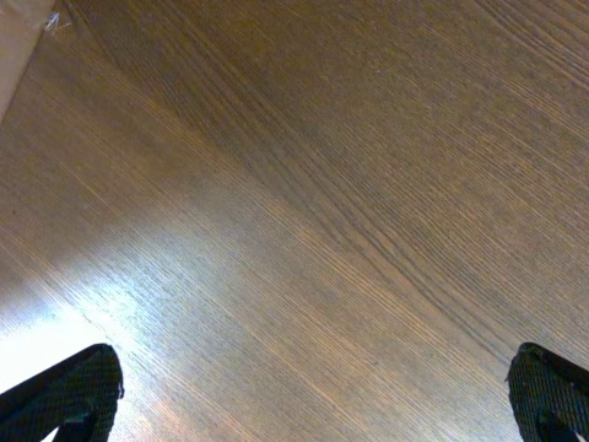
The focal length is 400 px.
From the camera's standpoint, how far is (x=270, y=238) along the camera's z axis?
29.6cm

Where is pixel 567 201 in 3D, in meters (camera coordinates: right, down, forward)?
(0.167, -0.012, 0.231)

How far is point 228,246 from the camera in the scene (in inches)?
12.10

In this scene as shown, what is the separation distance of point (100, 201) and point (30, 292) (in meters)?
0.121

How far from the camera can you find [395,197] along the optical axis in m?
0.264

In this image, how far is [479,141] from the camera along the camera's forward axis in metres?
0.243

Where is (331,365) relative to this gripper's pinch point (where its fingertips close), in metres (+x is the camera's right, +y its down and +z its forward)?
(0.023, 0.073, 0.198)

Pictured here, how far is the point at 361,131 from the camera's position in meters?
0.265

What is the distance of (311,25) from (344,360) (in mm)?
236

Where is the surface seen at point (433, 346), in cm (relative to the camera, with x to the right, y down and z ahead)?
(9.6, 8.7, 26.8)

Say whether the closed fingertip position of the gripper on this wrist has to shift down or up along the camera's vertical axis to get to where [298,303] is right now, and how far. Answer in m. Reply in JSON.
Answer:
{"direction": "down", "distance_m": 0.027}

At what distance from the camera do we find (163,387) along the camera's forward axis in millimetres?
345

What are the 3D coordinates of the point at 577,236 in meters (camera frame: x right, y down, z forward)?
(0.174, 0.009, 0.232)

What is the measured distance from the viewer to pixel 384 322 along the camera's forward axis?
277 millimetres

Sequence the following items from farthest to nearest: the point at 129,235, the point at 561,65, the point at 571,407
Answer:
the point at 129,235 > the point at 561,65 > the point at 571,407

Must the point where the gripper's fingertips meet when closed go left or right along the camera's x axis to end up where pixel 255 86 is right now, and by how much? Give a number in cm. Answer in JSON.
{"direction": "left", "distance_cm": 3.2}

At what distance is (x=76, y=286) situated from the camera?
1.182ft

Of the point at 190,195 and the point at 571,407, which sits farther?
the point at 190,195

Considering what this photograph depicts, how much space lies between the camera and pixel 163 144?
314 millimetres

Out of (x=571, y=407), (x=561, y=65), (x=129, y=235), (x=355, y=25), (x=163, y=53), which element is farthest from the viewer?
(x=129, y=235)

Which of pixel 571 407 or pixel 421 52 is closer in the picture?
pixel 571 407

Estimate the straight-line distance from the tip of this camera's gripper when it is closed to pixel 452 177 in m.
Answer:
0.193

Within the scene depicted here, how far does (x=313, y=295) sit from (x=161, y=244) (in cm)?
13.0

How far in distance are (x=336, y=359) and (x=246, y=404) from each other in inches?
3.49

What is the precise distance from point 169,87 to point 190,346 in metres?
0.205

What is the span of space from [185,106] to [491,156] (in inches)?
8.61

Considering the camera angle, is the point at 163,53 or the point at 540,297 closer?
the point at 540,297
